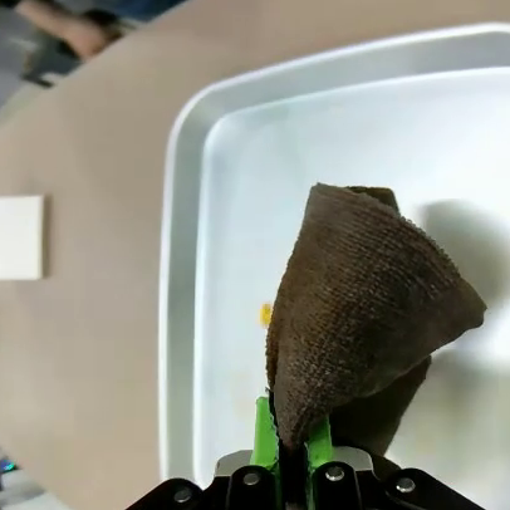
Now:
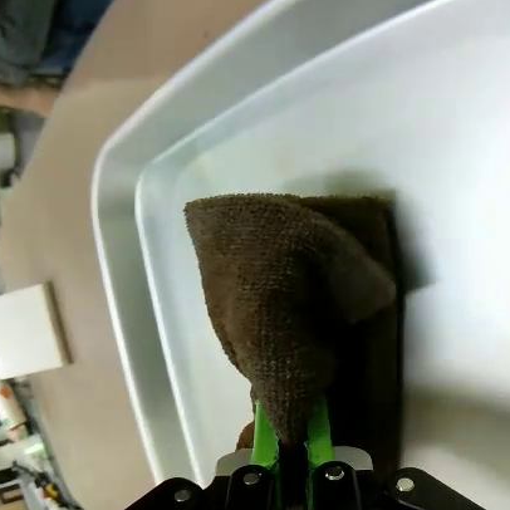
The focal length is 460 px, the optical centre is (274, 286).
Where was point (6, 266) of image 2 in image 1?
out of view
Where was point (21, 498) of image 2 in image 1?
out of view
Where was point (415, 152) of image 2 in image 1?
[458, 150]
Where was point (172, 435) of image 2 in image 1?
[184, 332]
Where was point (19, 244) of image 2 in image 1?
[6, 161]
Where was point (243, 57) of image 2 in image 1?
[362, 63]
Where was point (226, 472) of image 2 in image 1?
on the gripper
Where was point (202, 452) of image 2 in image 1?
[208, 350]
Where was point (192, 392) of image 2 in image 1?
[217, 295]
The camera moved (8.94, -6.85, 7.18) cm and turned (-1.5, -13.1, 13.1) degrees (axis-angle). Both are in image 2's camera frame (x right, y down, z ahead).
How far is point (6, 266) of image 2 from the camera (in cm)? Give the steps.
In image 1: out of view, so can't triangulate
Estimated depth ~ 81.2 cm
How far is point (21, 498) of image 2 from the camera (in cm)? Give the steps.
In image 1: out of view, so can't triangulate
Estimated depth ~ 259.8 cm
